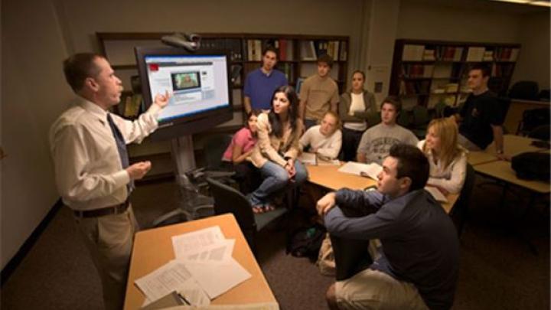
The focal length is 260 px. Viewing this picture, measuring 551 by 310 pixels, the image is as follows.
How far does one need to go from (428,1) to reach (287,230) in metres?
5.18

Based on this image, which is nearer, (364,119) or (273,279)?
(273,279)

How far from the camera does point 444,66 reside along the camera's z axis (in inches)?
215

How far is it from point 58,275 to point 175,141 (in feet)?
4.60

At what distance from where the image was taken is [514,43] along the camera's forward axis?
6340mm

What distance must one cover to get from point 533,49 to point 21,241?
32.2ft

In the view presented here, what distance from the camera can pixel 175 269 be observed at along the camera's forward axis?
42.9 inches

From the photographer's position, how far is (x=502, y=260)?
7.27 ft

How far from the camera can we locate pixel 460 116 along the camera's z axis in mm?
2748

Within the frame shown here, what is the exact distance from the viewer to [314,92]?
10.4 feet

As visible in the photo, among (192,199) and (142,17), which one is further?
(142,17)

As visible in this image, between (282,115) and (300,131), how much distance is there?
0.27 metres

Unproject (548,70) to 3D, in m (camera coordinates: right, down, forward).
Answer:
(6.14, -1.91, 5.86)

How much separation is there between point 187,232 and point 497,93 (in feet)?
25.8

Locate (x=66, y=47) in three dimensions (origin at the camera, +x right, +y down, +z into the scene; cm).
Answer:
(-245, -126, 306)

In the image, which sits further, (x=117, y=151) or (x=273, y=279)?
(x=273, y=279)

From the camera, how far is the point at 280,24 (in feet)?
13.2

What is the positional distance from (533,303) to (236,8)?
171 inches

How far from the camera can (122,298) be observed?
1.46m

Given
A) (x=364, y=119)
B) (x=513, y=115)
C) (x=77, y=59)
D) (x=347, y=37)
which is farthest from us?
(x=513, y=115)

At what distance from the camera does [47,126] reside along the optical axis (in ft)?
9.67

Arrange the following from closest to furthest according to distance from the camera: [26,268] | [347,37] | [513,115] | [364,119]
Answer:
[26,268] → [364,119] → [347,37] → [513,115]

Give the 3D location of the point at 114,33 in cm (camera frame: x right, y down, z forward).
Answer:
(-189, -143, 306)
